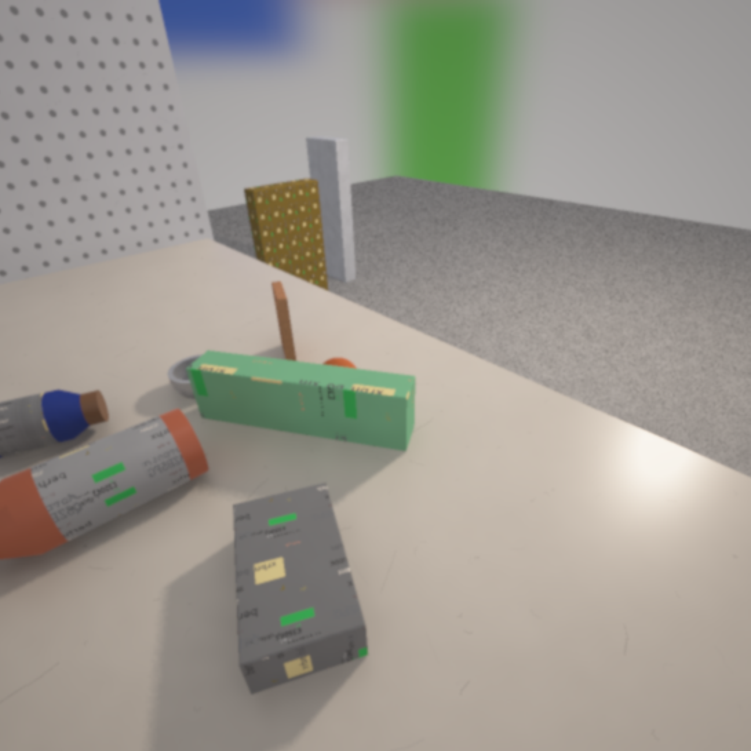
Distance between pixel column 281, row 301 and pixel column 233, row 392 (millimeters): 117 mm
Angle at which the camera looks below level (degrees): 33 deg
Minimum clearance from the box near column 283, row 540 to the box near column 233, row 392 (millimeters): 77 mm
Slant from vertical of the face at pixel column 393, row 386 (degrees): 90 deg
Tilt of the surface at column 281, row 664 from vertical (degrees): 0 deg
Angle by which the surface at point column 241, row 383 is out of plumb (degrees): 1 deg
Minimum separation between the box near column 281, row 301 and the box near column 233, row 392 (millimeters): 73 mm
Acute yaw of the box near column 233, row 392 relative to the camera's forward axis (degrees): 73 deg
